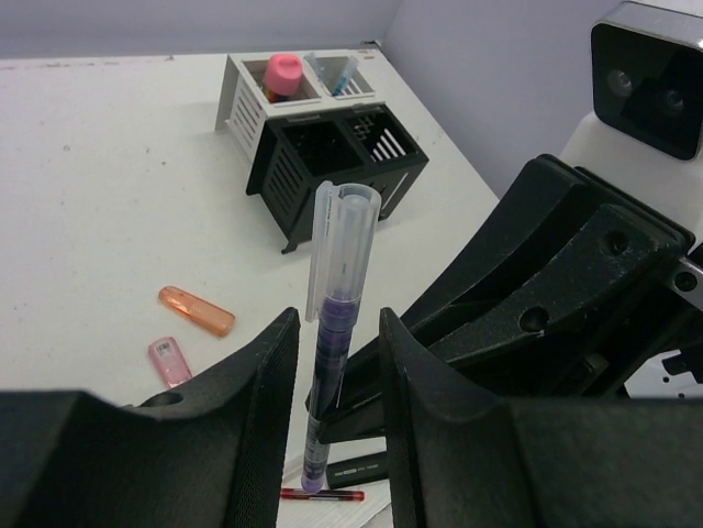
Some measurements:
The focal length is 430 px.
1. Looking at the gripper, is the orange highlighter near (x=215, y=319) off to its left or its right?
Left.
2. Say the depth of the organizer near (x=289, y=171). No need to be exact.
0.50 m.
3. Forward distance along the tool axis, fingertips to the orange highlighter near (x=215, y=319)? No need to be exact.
0.19 m.
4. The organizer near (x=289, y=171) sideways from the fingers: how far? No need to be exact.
0.07 m left.
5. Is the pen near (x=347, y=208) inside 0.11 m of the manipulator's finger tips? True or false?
True.
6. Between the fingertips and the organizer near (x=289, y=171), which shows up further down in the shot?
The fingertips.
